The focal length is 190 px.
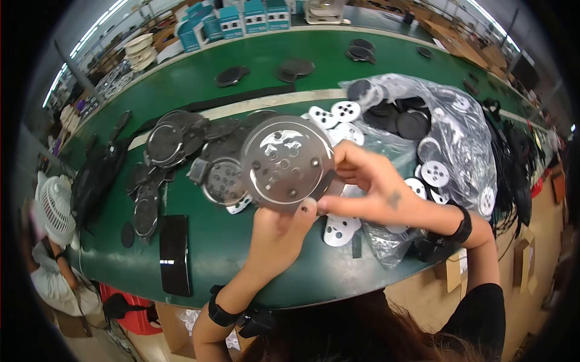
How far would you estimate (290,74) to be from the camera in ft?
1.341

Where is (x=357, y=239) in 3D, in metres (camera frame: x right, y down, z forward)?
(0.097, 0.093, 0.286)

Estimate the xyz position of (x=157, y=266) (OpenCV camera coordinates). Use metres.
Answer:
(-0.277, 0.164, 0.257)

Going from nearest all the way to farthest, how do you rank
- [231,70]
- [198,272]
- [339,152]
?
[339,152] → [198,272] → [231,70]

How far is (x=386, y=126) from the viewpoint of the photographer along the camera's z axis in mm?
349

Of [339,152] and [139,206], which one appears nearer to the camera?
[339,152]

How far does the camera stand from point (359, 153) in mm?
159

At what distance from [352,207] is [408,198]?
0.060m

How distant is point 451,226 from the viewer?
6.75 inches

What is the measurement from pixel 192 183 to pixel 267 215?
0.232 metres

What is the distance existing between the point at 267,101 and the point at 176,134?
212 millimetres

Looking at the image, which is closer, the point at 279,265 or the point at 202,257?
the point at 279,265

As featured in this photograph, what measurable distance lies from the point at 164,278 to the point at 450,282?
3.672 ft

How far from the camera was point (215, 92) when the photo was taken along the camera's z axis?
0.683m

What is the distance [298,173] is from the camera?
0.566 feet

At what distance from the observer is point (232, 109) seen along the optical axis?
38.7 centimetres

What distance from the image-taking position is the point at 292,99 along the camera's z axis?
0.391 m

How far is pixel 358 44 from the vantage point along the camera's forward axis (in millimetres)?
473

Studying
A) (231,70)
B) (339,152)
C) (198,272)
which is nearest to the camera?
(339,152)

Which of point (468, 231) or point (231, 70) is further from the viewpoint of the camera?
point (231, 70)

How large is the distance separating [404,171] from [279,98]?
0.313m

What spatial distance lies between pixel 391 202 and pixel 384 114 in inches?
10.68

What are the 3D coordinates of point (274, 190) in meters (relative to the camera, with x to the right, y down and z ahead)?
(-0.022, 0.007, 0.174)
